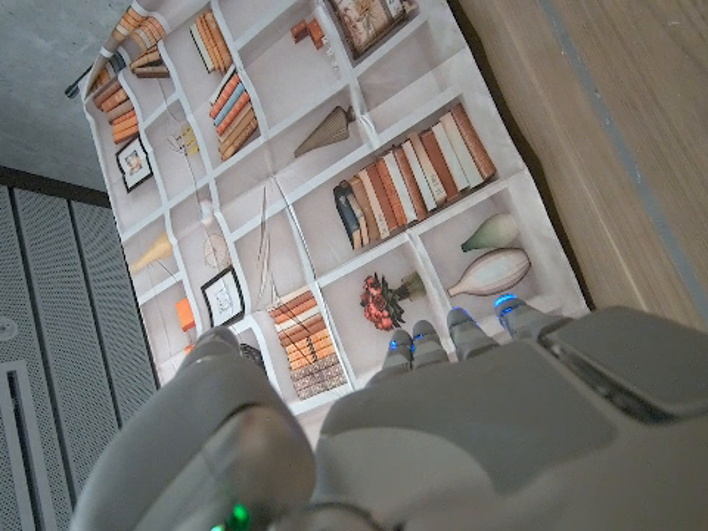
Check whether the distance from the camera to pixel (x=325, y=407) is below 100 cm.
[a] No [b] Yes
[b] Yes

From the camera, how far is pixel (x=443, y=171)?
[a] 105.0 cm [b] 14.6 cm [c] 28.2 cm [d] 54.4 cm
[d] 54.4 cm

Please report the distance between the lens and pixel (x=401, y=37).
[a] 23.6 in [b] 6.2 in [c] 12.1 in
[a] 23.6 in

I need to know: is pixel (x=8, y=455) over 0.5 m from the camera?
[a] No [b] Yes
[b] Yes

